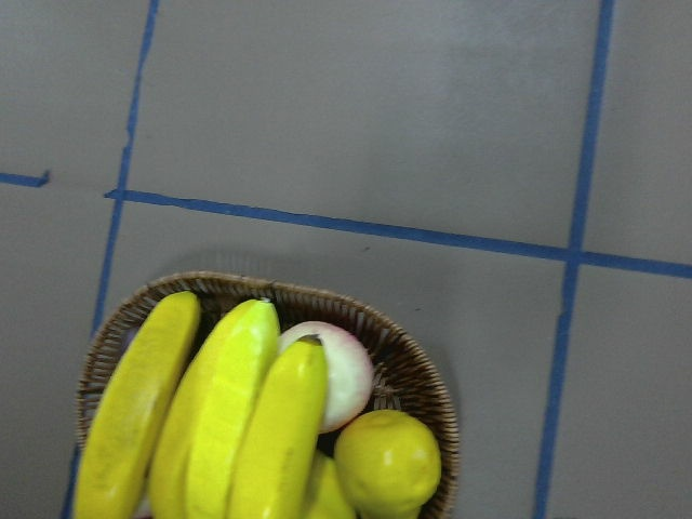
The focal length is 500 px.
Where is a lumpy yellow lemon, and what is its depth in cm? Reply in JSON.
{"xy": [387, 460], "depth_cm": 32.1}
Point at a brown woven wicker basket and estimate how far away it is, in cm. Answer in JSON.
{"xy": [409, 384], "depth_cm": 38.0}
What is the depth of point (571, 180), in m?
0.385
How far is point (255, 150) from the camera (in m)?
0.445
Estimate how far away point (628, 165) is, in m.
0.376
